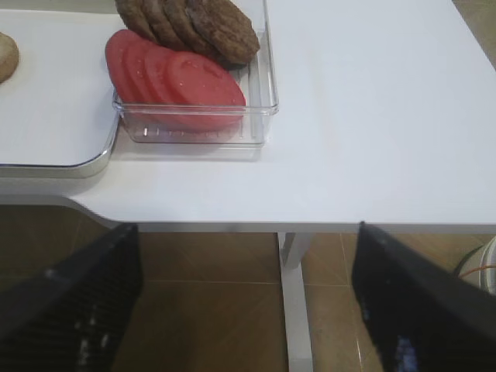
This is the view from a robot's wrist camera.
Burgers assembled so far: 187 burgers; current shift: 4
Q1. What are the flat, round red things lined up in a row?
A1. Tomato slices, or imitations of them

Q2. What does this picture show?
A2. It shows a robot gripper's view of a white table with burger-style ingredients in a clear container beside a metal tray.

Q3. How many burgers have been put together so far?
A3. So far, 187 burgers have been assembled.

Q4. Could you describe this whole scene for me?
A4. A white table holds a clear container with red tomato-like slices and brown patty-like pieces, next to a shiny metal tray with a tan, rounded item at the edge of view. Below the table is a brownish tiled floor and a pale table leg. Two dark, blurry gripper fingers show at the bottom.

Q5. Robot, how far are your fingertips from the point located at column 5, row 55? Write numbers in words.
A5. thirty-six centimetres

